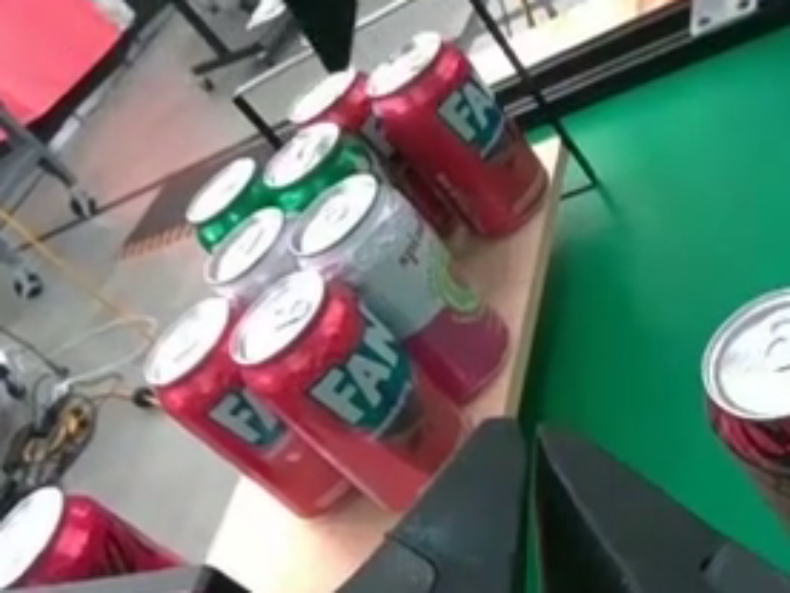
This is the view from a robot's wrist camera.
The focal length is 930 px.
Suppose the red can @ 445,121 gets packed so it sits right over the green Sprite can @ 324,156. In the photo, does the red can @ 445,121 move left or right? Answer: left
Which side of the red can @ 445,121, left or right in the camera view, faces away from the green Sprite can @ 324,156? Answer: right
